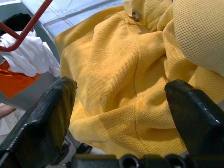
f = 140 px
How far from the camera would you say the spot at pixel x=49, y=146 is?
0.065 metres
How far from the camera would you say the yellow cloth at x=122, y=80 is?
0.117 metres
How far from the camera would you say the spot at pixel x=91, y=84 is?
0.128 metres
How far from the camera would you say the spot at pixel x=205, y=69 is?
0.097 metres
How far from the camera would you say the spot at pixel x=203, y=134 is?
0.066 metres
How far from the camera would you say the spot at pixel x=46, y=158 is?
0.066 metres
